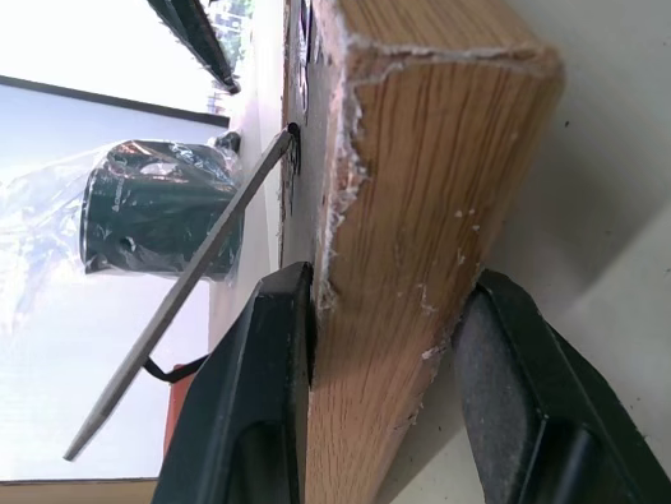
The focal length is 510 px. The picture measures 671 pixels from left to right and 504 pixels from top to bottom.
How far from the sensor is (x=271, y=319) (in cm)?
7.5

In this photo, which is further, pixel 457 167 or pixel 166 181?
pixel 166 181

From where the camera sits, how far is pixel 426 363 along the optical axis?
3.85 inches

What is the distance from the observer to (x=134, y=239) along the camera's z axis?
395mm

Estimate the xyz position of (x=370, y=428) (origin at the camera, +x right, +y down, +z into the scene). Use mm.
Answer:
(8, 41, 118)

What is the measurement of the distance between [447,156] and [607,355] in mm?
41

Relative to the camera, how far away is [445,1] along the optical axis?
69 mm

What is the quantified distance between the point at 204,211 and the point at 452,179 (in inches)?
14.74

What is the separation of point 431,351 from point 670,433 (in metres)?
0.039

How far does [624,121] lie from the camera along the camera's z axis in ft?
0.260

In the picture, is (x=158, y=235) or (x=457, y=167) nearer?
(x=457, y=167)

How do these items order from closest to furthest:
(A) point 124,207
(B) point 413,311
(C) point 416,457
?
(B) point 413,311 → (C) point 416,457 → (A) point 124,207

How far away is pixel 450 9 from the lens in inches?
2.64

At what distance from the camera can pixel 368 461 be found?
0.133m

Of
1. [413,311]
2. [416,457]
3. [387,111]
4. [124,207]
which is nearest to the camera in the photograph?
[387,111]

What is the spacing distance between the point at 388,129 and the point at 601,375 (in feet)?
0.154

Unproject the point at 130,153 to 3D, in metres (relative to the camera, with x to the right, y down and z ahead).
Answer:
(-0.174, -0.084, 0.428)

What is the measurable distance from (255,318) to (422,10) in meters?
0.048

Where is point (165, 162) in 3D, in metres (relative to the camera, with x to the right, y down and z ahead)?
(-0.146, -0.077, 0.432)

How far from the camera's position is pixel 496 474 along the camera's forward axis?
0.243ft

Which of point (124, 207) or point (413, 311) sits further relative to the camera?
point (124, 207)

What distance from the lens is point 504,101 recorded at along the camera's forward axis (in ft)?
0.201

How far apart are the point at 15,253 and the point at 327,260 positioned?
1.455 ft
